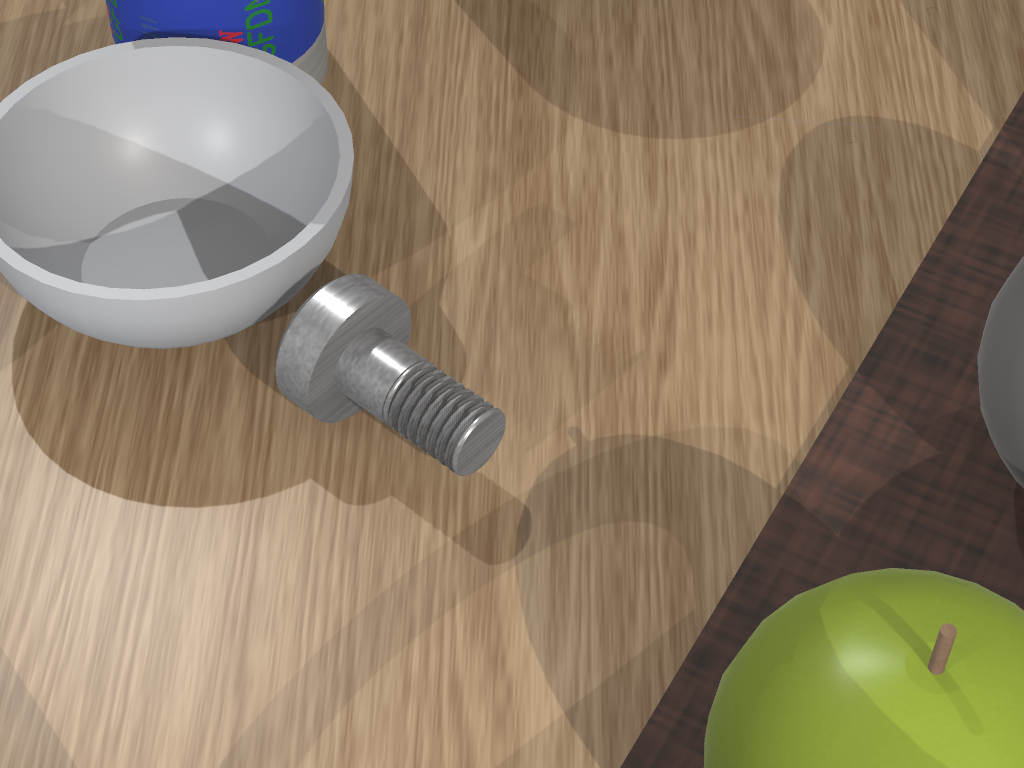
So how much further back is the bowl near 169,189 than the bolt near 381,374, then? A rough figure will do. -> 0.06 metres
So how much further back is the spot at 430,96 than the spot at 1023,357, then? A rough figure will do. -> 0.12 metres
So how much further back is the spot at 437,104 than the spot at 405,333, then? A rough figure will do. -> 0.07 metres
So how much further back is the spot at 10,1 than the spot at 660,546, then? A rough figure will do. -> 0.11 metres
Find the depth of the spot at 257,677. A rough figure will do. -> 0.35 metres
